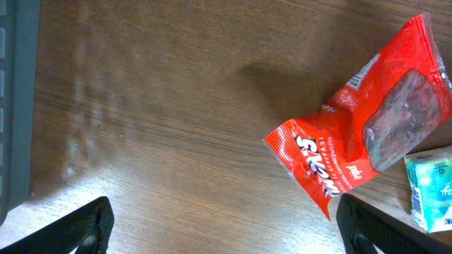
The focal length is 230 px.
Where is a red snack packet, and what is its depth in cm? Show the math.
Position in the image: (333, 147)
Endpoints: (348, 81), (407, 152)
Apparent size = sqrt((407 - 348)^2 + (152 - 81)^2) = 92 px
Actual size ≈ 7.5 cm
Depth = focal length * actual size / apparent size = 230 * 7.5 / 92 = 18.8 cm
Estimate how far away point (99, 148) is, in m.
0.268
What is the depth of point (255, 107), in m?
0.237
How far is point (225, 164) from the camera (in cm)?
25.4
